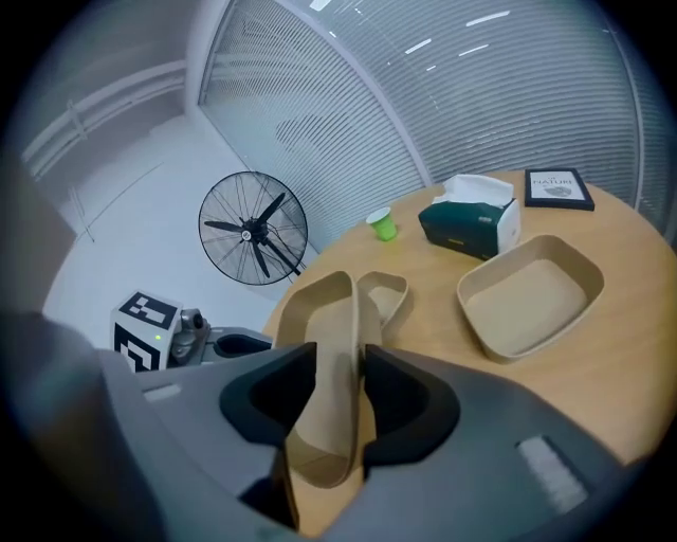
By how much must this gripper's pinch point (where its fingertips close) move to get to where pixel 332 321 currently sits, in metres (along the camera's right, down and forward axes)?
(-0.001, 0.002, 0.052)

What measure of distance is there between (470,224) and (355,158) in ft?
2.344

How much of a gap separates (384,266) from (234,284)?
4.238 feet

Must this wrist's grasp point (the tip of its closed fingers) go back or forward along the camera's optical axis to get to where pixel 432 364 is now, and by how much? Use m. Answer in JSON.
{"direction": "back", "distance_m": 0.047}

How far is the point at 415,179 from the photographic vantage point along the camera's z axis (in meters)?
0.644

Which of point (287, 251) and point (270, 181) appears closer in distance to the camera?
point (270, 181)

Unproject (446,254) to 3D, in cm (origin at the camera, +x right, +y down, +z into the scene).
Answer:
(20.2, -2.4, 27.0)

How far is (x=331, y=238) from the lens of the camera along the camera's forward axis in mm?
1256

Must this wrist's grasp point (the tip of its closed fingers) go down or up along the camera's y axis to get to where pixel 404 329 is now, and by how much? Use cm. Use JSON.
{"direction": "down", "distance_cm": 4.0}

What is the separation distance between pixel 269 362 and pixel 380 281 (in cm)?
26.0

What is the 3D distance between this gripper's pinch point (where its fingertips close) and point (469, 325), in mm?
179

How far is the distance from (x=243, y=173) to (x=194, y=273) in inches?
34.19

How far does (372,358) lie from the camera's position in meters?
0.083

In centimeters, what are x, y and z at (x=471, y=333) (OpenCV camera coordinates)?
(15.9, 8.1, 15.4)

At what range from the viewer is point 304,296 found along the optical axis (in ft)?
0.554

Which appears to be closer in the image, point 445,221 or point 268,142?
point 445,221

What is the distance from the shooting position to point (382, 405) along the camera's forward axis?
0.073 metres

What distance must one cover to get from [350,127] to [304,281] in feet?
2.371

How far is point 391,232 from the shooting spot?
41.9cm

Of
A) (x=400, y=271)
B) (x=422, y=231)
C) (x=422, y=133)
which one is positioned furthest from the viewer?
(x=422, y=133)

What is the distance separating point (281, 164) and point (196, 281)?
3.612ft

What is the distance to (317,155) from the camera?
0.785 metres

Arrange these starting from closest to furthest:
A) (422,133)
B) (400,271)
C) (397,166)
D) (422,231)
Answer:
(400,271)
(422,231)
(422,133)
(397,166)

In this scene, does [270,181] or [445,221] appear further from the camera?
[270,181]

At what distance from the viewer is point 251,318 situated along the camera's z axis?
1.266m

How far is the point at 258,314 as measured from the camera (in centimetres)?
130.3

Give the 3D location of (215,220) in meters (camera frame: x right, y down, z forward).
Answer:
(-0.831, -0.309, 0.881)
